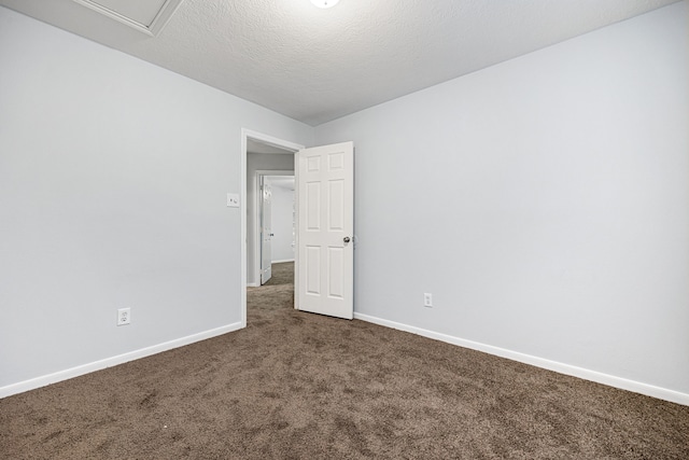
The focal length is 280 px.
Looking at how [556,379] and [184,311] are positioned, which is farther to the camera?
[184,311]

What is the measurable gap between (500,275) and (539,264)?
0.98 ft

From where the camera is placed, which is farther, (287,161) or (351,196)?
(287,161)

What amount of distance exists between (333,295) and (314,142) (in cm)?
207

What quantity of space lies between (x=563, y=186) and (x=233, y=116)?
303cm

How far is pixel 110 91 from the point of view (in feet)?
6.98

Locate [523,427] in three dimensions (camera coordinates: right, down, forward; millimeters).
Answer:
(942, 1035, 1464)

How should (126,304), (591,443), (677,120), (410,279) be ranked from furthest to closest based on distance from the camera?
(410,279), (126,304), (677,120), (591,443)

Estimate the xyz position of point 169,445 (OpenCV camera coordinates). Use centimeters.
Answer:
(-84, 103, 133)

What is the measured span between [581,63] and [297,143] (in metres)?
2.80

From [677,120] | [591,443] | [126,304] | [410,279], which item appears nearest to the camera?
[591,443]

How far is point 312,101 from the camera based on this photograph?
305 cm

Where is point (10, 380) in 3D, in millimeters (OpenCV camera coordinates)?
(-2076, 936, 1730)

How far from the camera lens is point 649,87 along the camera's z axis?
1766 mm

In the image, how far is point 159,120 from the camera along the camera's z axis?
7.86ft

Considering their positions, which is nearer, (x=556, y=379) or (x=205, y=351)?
(x=556, y=379)

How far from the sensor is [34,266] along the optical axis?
1817mm

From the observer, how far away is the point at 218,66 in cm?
237

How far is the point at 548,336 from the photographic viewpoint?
6.88 feet

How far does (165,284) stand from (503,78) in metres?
3.35

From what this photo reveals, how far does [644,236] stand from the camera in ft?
5.85

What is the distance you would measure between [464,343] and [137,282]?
9.24 ft

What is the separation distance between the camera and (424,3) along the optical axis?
1.70 meters
